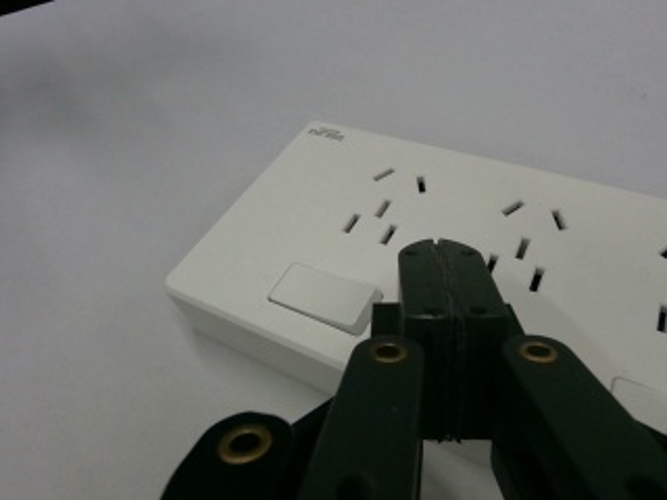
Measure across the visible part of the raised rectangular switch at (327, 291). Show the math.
Physical size ≈ 1.3 cm
Opposite edges: (317, 319), (333, 276)
Size in pixels = √((333 − 317)² + (319 − 276)²) = 46 px
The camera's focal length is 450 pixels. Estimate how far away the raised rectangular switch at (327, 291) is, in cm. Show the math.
Distance from the camera = focal length × physical size ÷ size in pixels = 450 × 1.3 ÷ 46 = 12.7 cm
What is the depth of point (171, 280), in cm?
13.2
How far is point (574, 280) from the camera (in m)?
0.12
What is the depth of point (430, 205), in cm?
14.1
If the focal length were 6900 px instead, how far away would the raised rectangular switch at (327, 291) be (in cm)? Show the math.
Distance from the camera = focal length × physical size ÷ size in pixels = 6900 × 1.3 ÷ 46 = 195.0 cm
